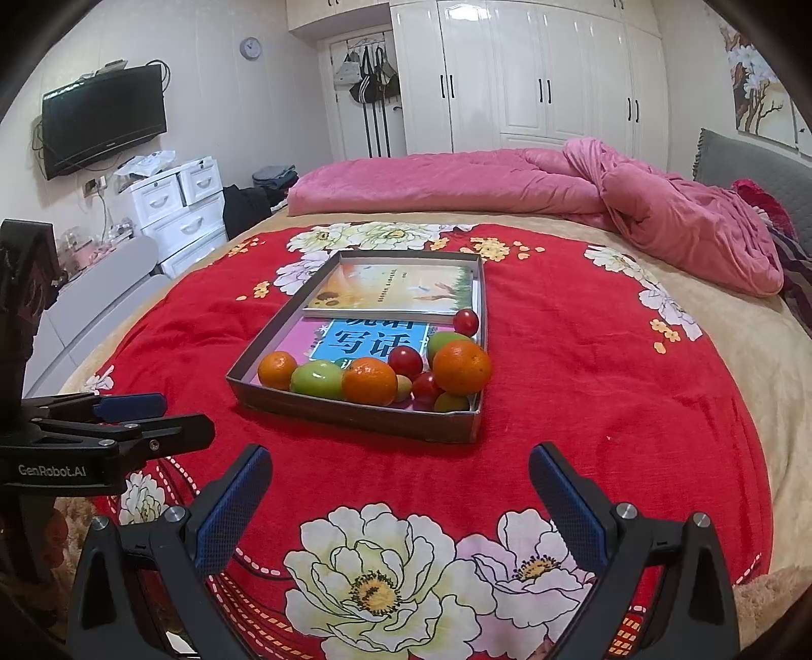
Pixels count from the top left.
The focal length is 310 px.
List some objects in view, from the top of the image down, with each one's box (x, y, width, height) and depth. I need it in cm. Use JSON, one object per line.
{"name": "white drawer cabinet", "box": [110, 157, 115, 120], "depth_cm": 109.6}
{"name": "gray shallow box", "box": [226, 250, 261, 194], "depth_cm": 21.7}
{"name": "red round fruit", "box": [453, 309, 27, 28], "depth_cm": 31.2}
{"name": "green fruit", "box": [427, 332, 45, 36], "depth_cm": 26.3}
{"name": "orange fruit", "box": [432, 340, 60, 57], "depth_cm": 20.9}
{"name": "red round fruit", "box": [388, 346, 36, 34], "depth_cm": 26.4}
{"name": "orange fruit", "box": [258, 351, 40, 40], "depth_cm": 26.2}
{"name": "orange fruit", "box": [342, 357, 56, 49], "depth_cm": 22.5}
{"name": "green fruit", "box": [290, 360, 54, 40], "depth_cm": 24.0}
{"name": "red round fruit", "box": [412, 372, 32, 33], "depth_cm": 24.0}
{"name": "green fruit", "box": [395, 375, 17, 28], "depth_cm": 25.0}
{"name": "green fruit", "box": [433, 393, 36, 20], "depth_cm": 22.7}

